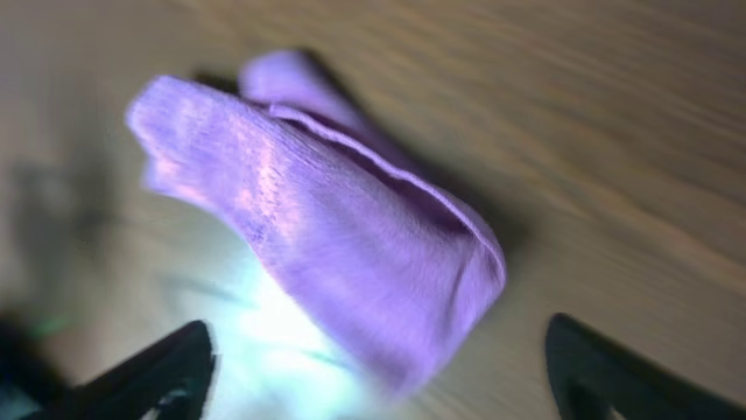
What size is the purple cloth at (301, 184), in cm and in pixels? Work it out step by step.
Real span ≈ 27.6 cm
Opposite edges: (176, 78), (471, 328)
Span in pixels = √((471 - 176)² + (328 - 78)²) = 387 px
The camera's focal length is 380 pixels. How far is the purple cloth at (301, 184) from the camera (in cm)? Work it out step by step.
Depth = focal length × real span / span in pixels = 380 × 27.6 / 387 = 27.1 cm
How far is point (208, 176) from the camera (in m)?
0.284
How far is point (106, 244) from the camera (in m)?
0.355
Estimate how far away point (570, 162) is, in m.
0.239
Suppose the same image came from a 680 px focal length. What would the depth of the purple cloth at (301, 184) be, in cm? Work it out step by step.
Depth = focal length × real span / span in pixels = 680 × 27.6 / 387 = 48.5 cm
